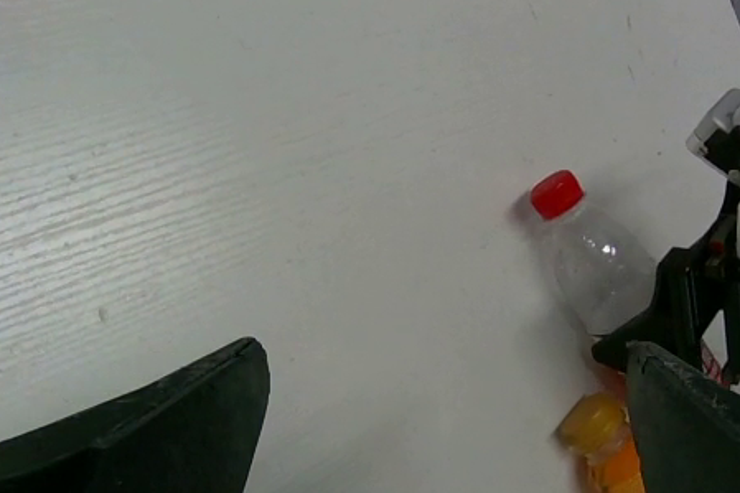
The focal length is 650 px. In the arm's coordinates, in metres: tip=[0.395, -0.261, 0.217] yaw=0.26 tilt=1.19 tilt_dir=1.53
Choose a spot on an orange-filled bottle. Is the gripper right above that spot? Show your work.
Orange-filled bottle: pixel (595, 431)
Going straight down, the gripper lands at: (212, 386)
Offset right in the image ~ 0.226 m
Offset up in the image ~ -0.023 m
Image right, in the arm's axes = (cos(yaw), sin(yaw)) = (cos(0.26), sin(0.26)) = (0.966, 0.257)
Image up, in the arm's axes = (-sin(yaw), cos(yaw)) = (-0.257, 0.966)
Move = offset right * image right + offset up * image up = 0.226 * (0.966, 0.257) + (-0.023) * (-0.257, 0.966) = (0.224, 0.036) m
New position = tip + move = (0.395, -0.261) + (0.224, 0.036) = (0.619, -0.225) m
Length of the move = sqrt(0.224**2 + 0.036**2) = 0.227 m
Lined up (within 0.02 m)? 0.227 >= 0.02, so no
